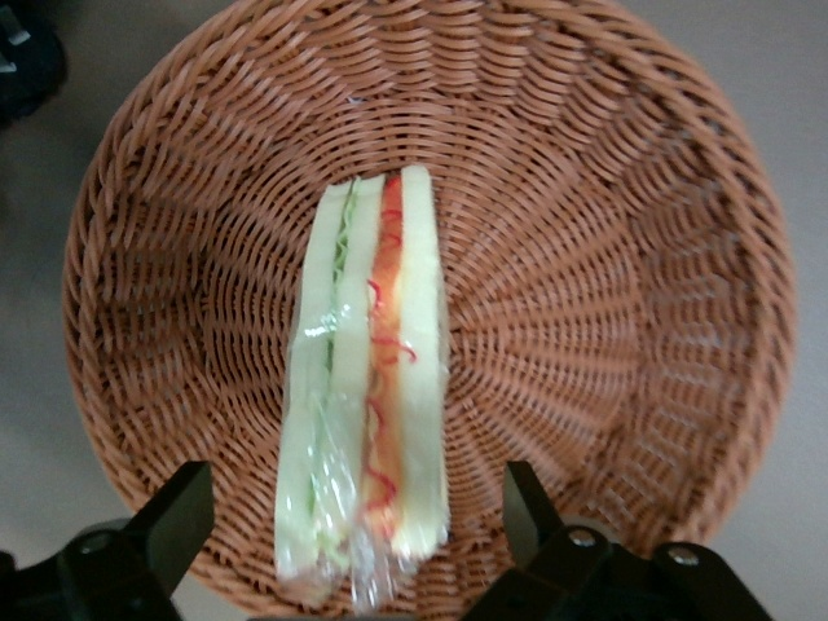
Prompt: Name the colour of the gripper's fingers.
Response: Black

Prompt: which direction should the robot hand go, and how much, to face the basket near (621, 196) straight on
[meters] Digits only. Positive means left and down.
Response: [-0.102, -0.095]

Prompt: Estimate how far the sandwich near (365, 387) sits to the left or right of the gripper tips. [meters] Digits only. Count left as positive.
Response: 0.004

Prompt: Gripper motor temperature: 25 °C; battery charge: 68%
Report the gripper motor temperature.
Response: The gripper motor temperature is 25 °C.

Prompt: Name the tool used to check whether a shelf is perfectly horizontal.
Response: A spirit level

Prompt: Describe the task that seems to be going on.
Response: The gripper seems to be picking up a wrapped sandwich from a basket or placing it there.

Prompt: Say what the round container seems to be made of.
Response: It seems to be made of woven wicker or a similar cane-like material.

